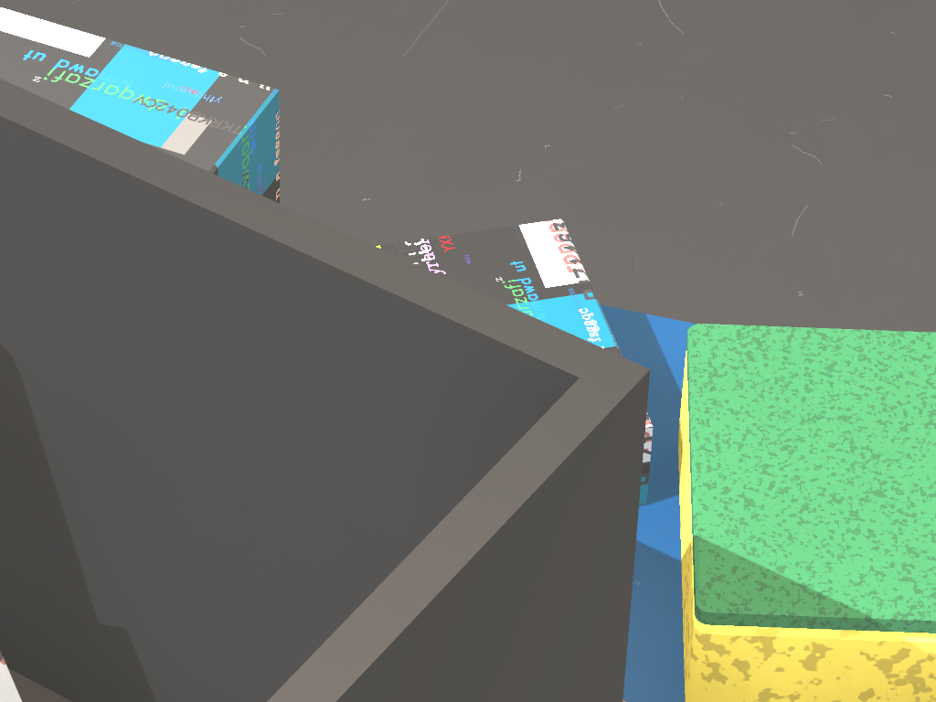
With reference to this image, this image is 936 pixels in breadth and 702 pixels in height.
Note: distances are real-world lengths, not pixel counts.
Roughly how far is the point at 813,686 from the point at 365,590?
0.13m

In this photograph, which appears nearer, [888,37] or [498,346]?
[498,346]

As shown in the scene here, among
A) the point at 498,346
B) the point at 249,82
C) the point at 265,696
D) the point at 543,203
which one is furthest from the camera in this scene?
the point at 543,203

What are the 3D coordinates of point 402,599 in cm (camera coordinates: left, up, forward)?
(1.2, -4.4, 67.4)

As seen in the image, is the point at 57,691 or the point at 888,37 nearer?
the point at 57,691

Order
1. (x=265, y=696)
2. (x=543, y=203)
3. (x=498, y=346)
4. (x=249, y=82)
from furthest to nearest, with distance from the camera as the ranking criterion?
(x=543, y=203), (x=249, y=82), (x=265, y=696), (x=498, y=346)

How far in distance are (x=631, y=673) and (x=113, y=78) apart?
19.6 centimetres

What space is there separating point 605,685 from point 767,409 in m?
0.16

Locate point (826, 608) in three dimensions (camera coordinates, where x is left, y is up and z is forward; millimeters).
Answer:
(-81, -58, 861)

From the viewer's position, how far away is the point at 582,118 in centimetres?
227.7

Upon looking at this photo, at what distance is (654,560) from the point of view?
3.036ft

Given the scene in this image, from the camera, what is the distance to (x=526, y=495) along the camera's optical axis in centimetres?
69.5

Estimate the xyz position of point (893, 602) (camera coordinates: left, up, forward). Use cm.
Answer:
(-9.6, -5.7, 86.3)

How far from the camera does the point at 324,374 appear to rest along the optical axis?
2.499 ft

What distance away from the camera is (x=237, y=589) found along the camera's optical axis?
81.9 cm

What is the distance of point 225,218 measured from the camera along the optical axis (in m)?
0.75

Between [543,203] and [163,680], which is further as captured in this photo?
[543,203]

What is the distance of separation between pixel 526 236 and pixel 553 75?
1.34m

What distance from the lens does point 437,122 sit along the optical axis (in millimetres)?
2269

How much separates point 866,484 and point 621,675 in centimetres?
13.6

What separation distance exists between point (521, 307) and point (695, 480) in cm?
8.4

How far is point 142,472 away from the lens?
81.5cm

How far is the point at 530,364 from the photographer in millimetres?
725
